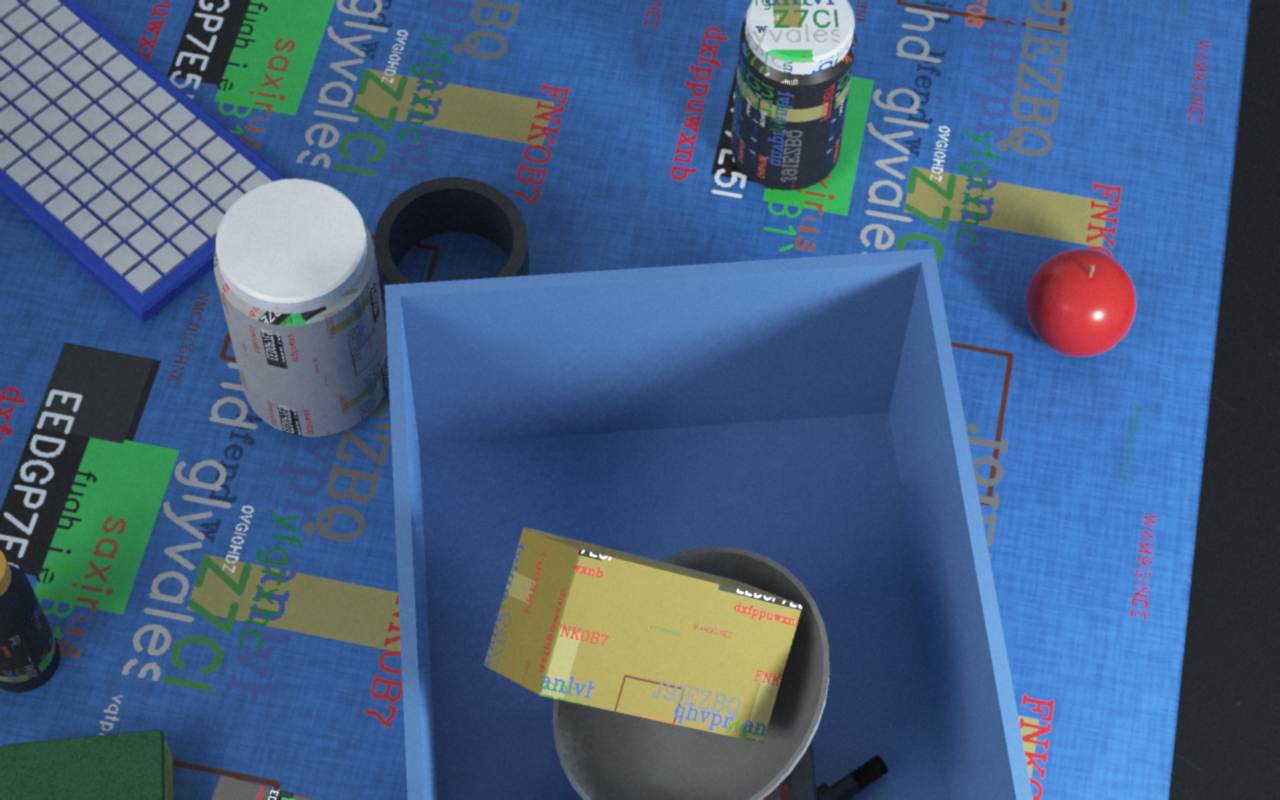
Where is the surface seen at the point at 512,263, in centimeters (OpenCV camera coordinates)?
(-7.7, -8.2, 145.4)

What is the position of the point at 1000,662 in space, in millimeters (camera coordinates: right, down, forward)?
(179, 130, 1197)

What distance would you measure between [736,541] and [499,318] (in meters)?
0.205

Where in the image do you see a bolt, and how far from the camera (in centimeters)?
(853,781), 132.5 centimeters

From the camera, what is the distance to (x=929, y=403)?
1320mm

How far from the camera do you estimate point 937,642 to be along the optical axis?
1.346m

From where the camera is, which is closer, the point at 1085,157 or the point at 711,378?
the point at 711,378

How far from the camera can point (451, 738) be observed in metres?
1.349

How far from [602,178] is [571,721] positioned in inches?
16.53

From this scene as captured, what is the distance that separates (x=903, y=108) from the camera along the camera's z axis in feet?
5.172

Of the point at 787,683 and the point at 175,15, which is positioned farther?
the point at 175,15

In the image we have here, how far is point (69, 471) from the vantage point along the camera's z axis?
1432mm

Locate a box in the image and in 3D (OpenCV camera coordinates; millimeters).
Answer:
(641, 636), at (1, 115, 1169)

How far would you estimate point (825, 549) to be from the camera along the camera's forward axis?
1.412 m

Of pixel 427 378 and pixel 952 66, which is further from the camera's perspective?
pixel 952 66

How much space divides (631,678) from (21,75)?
2.147 feet

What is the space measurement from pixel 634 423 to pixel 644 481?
3.6 centimetres

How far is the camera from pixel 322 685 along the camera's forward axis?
1367 mm

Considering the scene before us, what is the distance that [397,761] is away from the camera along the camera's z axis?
1345 mm
